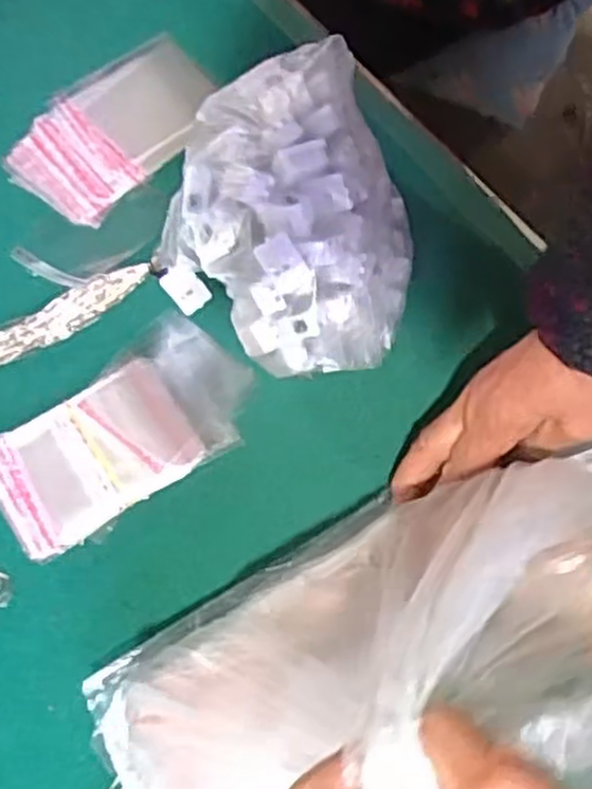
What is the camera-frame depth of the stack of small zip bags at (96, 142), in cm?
53.0
